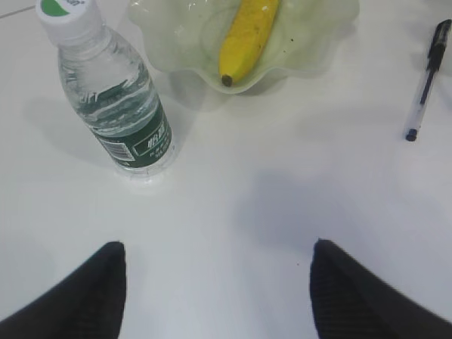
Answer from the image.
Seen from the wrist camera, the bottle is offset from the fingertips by 66 millimeters left.
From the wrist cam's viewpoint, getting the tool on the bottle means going up.
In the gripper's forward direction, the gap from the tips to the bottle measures 143 millimeters.
